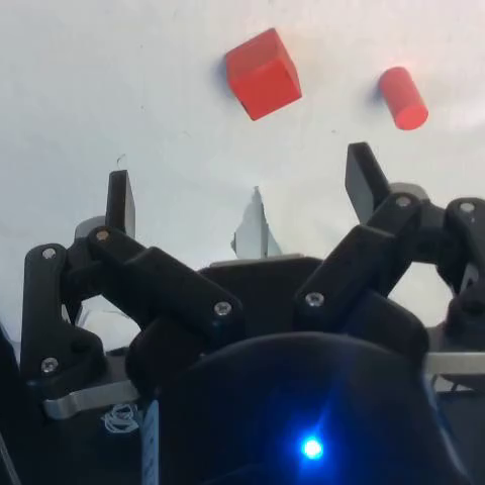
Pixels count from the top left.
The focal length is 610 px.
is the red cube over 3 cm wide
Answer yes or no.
yes
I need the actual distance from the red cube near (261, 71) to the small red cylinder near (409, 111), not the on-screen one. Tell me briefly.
Straight line: 13.8 cm.
